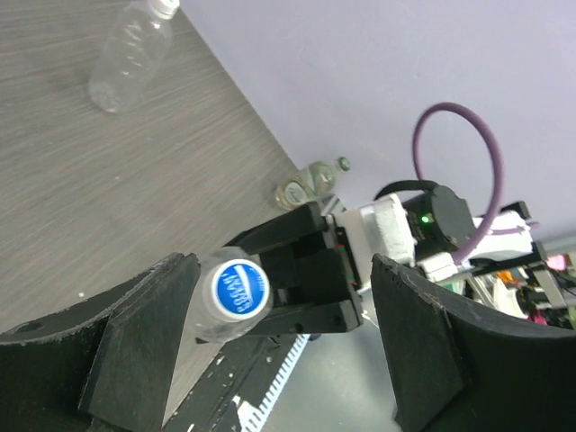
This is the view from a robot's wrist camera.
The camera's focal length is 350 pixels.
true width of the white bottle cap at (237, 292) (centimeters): 3.1
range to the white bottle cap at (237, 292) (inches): 6.7
